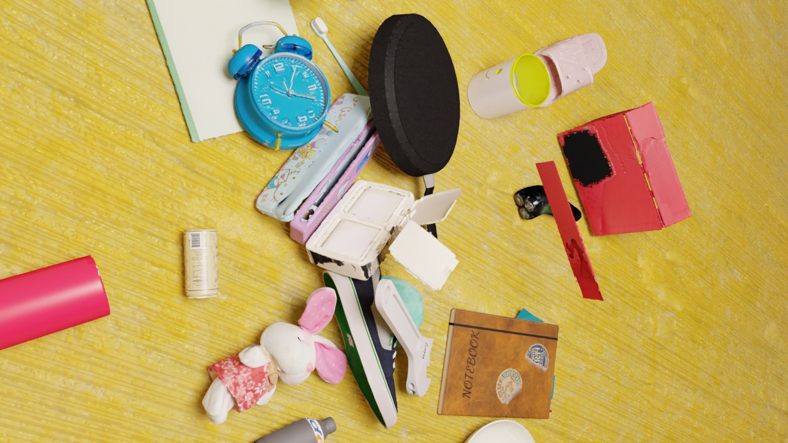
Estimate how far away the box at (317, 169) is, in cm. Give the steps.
Edges: (368, 96), (271, 217)
Real size across the line of sight ≈ 20.4 cm
Size in pixels = √((368 - 271)² + (217 - 96)²) = 155 px
Focal length ≈ 560 px
Distance = focal length · real size / size in pixels = 560 · 20.4 / 155 = 73.7 cm
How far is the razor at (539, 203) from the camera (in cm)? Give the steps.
Edges: (518, 211), (581, 212)
Real size across the line of sight ≈ 11.0 cm
Size in pixels = √((581 - 518)² + (212 - 211)²) = 63 px
Distance = focal length · real size / size in pixels = 560 · 11.0 / 63 = 97.8 cm
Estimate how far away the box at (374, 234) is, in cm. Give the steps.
Edges: (307, 254), (454, 254)
Real size across the line of sight ≈ 18.5 cm
Size in pixels = 454 - 307 = 147 px
Distance = focal length · real size / size in pixels = 560 · 18.5 / 147 = 70.5 cm
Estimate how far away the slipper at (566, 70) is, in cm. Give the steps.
Edges: (598, 35), (541, 106)
Real size across the line of sight ≈ 16.4 cm
Size in pixels = √((598 - 541)² + (106 - 35)²) = 91 px
Distance = focal length · real size / size in pixels = 560 · 16.4 / 91 = 100.9 cm
